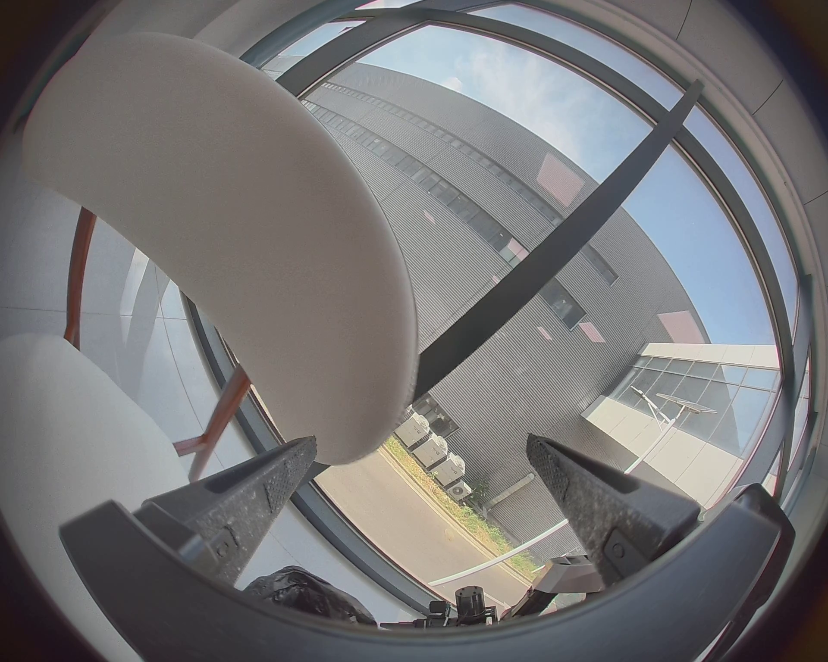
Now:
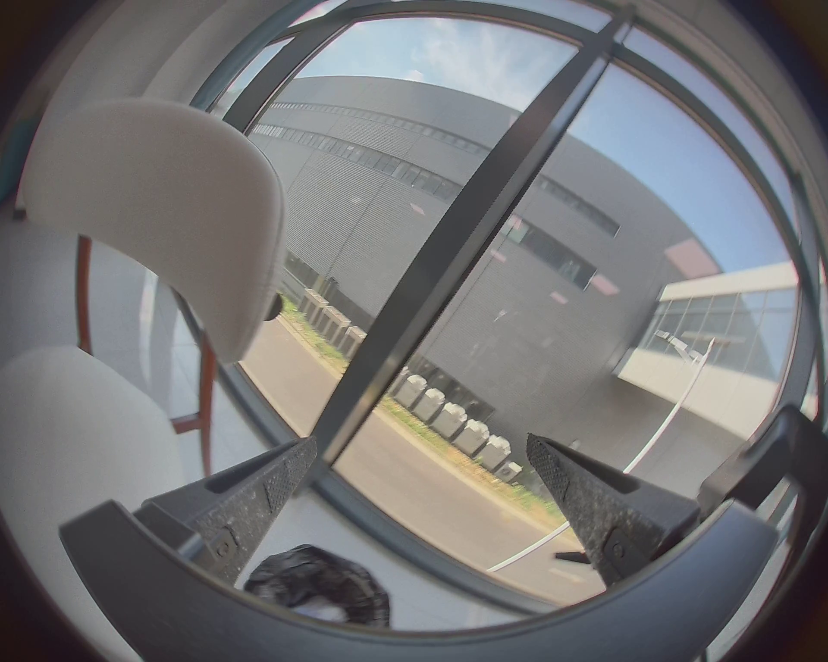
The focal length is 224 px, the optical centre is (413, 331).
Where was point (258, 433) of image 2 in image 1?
[241, 430]
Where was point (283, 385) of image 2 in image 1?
hidden
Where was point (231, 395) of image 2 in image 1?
[218, 384]
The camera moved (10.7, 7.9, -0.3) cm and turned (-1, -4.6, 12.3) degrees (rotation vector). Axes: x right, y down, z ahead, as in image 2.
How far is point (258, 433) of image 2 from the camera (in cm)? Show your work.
In image 1: (241, 430)
Lens distortion: too large to triangulate
Depth by eye ≈ 68.1 cm
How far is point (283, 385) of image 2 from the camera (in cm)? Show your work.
In image 1: hidden, so can't triangulate
Depth by eye ≈ 75.7 cm
